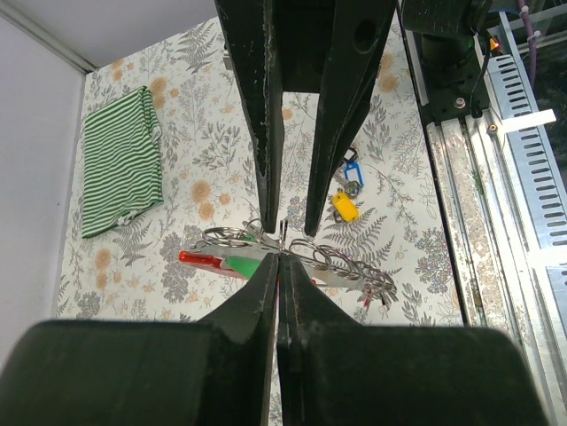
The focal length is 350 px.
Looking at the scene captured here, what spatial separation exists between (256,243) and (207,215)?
43.9 centimetres

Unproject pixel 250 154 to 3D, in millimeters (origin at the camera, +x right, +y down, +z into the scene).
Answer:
(-59, -105, 574)

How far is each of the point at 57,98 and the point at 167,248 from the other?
493mm

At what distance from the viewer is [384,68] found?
20.45 inches

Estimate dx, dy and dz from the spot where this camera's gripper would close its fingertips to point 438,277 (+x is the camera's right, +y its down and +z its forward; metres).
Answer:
(0.191, 0.054, 0.269)

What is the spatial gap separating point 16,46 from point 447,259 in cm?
91.2

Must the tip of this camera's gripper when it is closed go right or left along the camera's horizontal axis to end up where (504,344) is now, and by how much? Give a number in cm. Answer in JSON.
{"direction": "right", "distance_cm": 2.5}

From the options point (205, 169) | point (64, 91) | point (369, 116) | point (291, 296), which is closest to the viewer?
point (291, 296)

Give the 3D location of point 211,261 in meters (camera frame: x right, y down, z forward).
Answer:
(-0.036, 0.021, 0.166)

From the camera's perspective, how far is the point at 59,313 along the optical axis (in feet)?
2.145

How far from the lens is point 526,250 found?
0.390 meters

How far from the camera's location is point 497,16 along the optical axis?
18.66 inches

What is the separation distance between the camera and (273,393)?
82 millimetres

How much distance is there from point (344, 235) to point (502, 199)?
199 mm

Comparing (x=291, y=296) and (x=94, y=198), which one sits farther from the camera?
(x=94, y=198)

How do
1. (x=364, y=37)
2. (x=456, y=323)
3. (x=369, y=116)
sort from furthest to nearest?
(x=369, y=116), (x=456, y=323), (x=364, y=37)

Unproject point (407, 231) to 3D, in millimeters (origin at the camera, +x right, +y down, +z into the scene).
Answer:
(158, 17, 447)

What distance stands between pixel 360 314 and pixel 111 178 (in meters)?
0.535

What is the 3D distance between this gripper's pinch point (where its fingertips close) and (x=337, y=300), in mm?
331

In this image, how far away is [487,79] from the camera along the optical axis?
0.455 metres

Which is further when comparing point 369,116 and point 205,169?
point 205,169

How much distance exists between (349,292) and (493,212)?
0.660 ft

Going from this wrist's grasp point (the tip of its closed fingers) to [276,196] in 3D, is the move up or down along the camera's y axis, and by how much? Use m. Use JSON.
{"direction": "up", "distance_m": 0.028}

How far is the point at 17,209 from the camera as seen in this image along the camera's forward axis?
0.657 metres

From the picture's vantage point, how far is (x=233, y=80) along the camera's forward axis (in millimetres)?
632

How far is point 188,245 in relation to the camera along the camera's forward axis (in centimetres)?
57.5

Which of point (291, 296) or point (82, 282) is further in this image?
point (82, 282)
